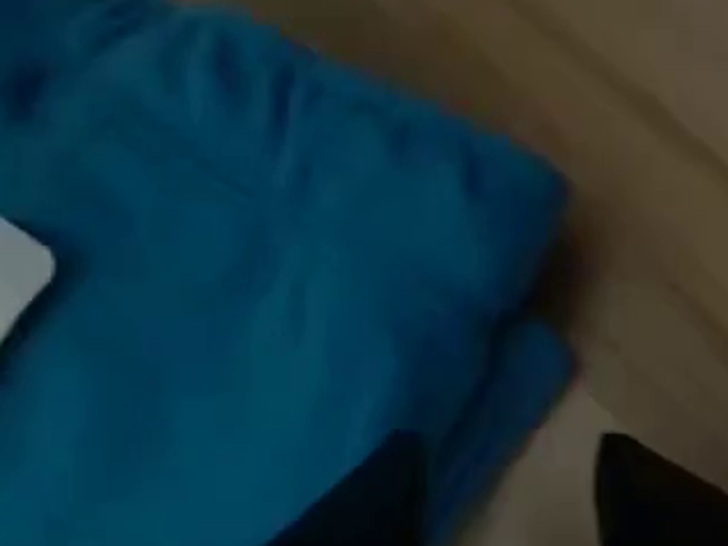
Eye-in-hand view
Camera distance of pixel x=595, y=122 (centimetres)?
about 16.9 centimetres
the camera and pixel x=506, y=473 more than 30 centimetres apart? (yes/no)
no
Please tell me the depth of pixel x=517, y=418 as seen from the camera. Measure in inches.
about 5.7 inches
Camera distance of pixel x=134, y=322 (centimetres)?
about 15.6 centimetres
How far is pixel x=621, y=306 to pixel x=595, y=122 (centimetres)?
about 4.5 centimetres
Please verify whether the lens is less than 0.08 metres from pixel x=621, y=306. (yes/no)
no
